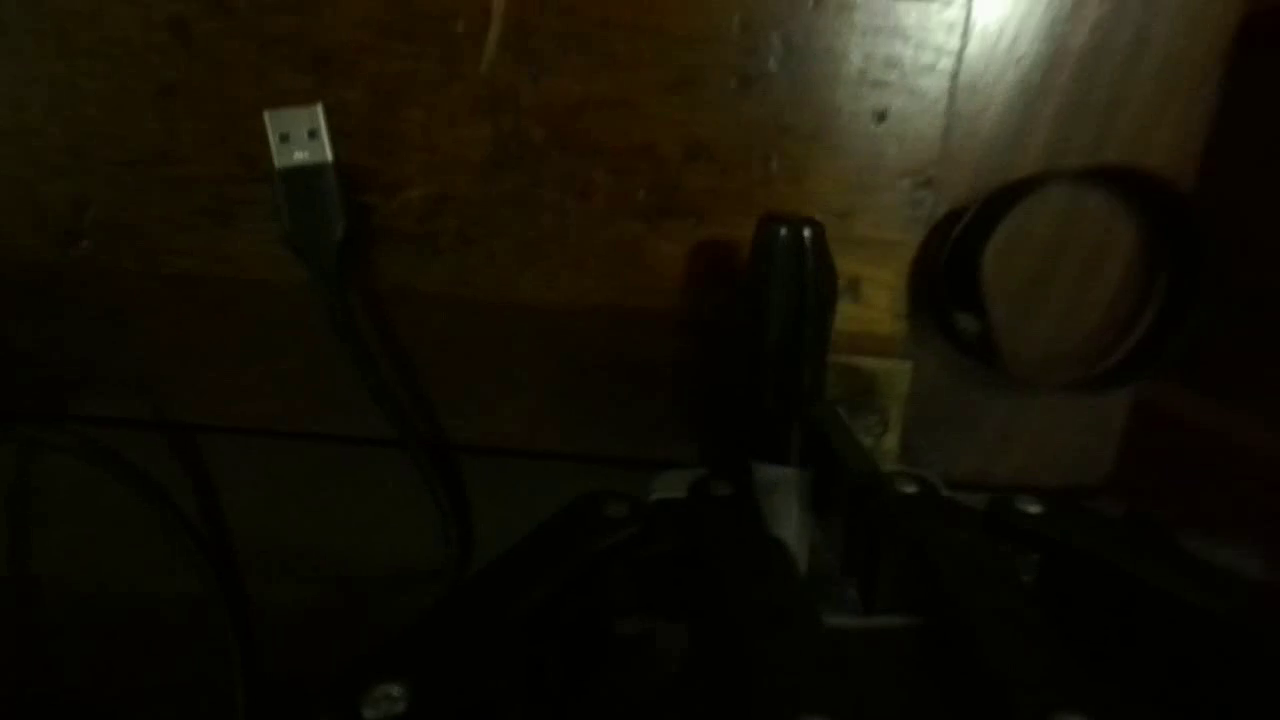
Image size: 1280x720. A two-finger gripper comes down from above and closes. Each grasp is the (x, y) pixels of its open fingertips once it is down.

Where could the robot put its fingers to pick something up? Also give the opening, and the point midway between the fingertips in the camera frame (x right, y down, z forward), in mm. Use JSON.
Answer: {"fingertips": [[207, 236], [448, 226]], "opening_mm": 56, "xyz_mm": [-73, -31, 170]}

